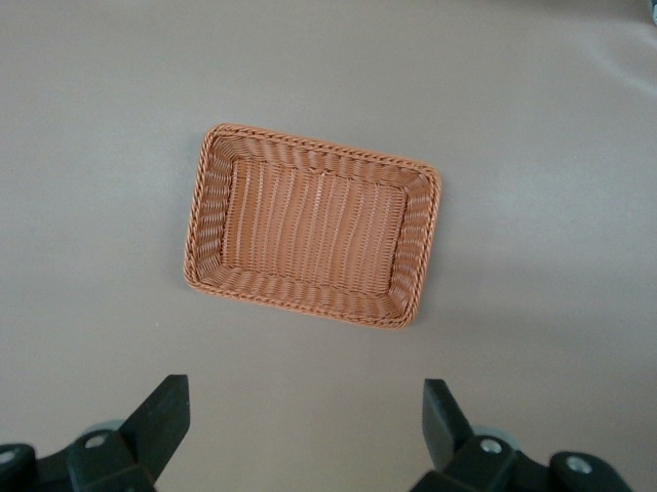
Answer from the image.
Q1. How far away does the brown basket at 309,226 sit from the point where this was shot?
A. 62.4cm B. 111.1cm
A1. A.

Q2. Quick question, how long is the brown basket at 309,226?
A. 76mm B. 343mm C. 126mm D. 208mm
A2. B.

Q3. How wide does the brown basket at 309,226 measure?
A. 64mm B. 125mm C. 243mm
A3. C.

